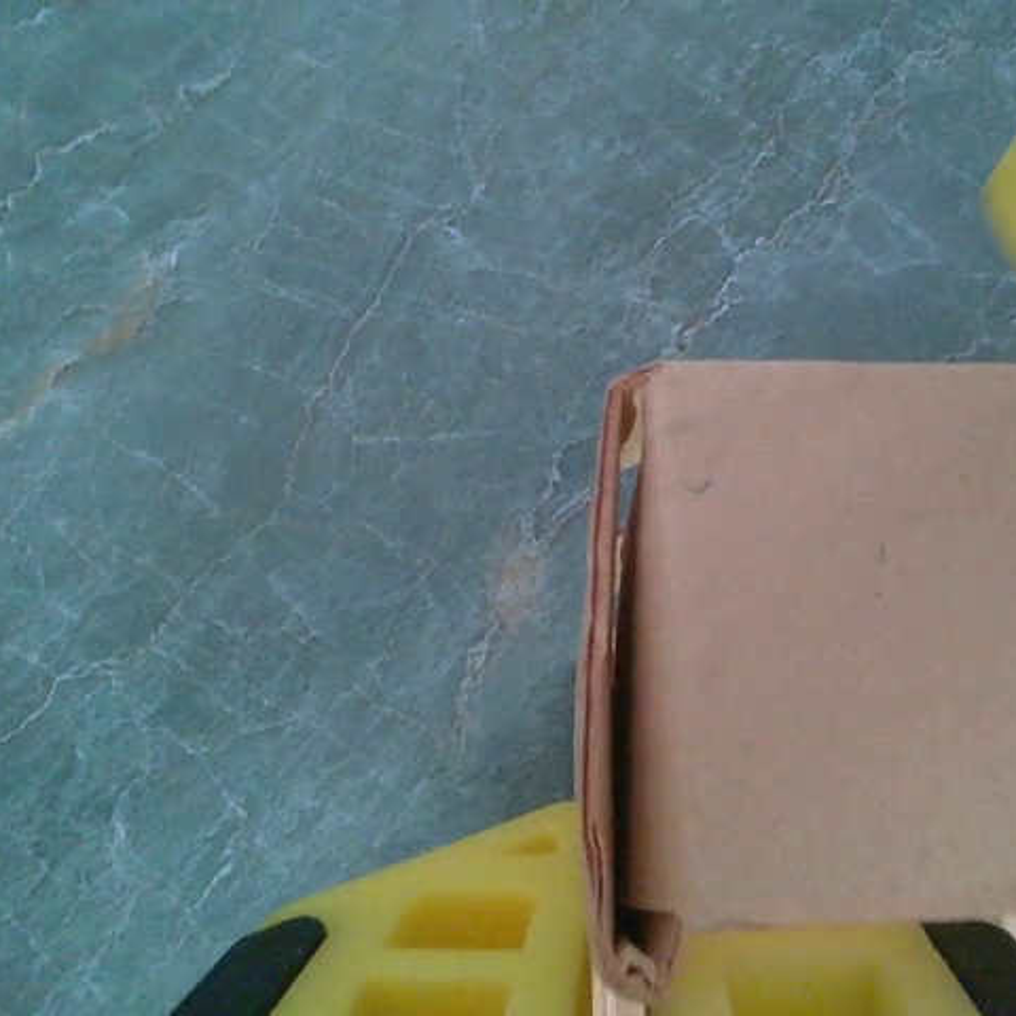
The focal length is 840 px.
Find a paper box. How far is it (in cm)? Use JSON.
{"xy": [942, 646], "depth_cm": 5.9}
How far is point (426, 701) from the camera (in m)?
0.16
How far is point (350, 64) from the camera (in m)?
0.20
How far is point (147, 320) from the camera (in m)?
0.17
